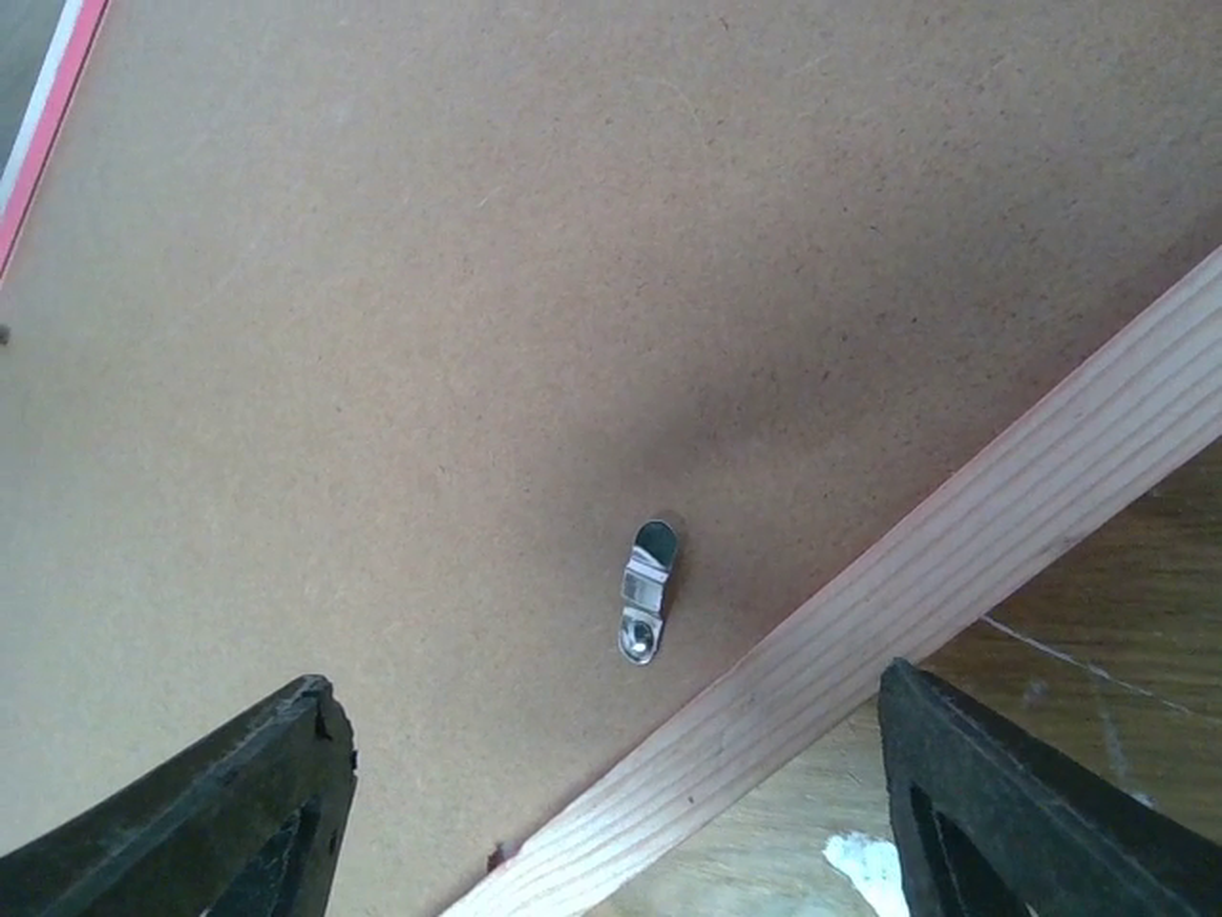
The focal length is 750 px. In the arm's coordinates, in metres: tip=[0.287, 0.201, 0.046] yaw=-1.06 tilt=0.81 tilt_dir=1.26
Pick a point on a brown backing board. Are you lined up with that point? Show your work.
Brown backing board: at (392, 300)
Spot straight below the gripper: (727, 680)
Gap right in the picture ≈ -0.082 m
Gap up in the picture ≈ 0.078 m
Picture right, in the arm's axes = (cos(yaw), sin(yaw)) = (cos(-1.06), sin(-1.06)) = (0.489, -0.872)
Picture up, in the arm's axes = (-sin(yaw), cos(yaw)) = (0.872, 0.489)
Move = gap right × picture right + gap up × picture up = -0.082 × (0.489, -0.872) + 0.078 × (0.872, 0.489) = (0.028, 0.110) m
Goal = tip + move = (0.287, 0.201) + (0.028, 0.110) = (0.315, 0.311) m
Length of the move = √(0.028² + 0.110²) = 0.114 m
Lined up (within 0.02 m)? 0.114 ≥ 0.02, so no
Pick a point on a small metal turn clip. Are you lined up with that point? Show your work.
Small metal turn clip: at (655, 545)
Spot straight below the gripper: (727, 680)
Gap right in the picture ≈ -0.013 m
Gap up in the picture ≈ 0.022 m
Picture right, in the arm's axes = (cos(yaw), sin(yaw)) = (cos(-1.06), sin(-1.06)) = (0.489, -0.872)
Picture up, in the arm's axes = (-sin(yaw), cos(yaw)) = (0.872, 0.489)
Move = gap right × picture right + gap up × picture up = -0.013 × (0.489, -0.872) + 0.022 × (0.872, 0.489) = (0.013, 0.022) m
Goal = tip + move = (0.287, 0.201) + (0.013, 0.022) = (0.300, 0.223) m
Length of the move = √(0.013² + 0.022²) = 0.026 m
Lined up (within 0.02 m)? 0.026 ≥ 0.02, so no
